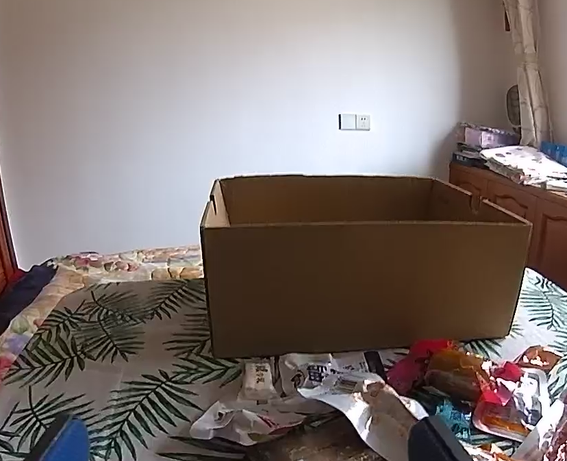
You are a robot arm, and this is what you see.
If I'm looking through this camera, how far away is pixel (x=135, y=364)?
=> 0.34 m
If I'm looking through this camera, how far away is pixel (x=59, y=89)?
=> 1.85 m
If I'm looking through this camera, how far away is pixel (x=528, y=127)?
=> 1.85 m
If I'm looking through this camera, how far away is pixel (x=267, y=111)?
=> 2.07 m
If I'm looking through this camera, how far away is pixel (x=79, y=441)?
=> 0.09 m
If I'm looking through this camera, how far away is pixel (x=127, y=435)?
=> 0.25 m
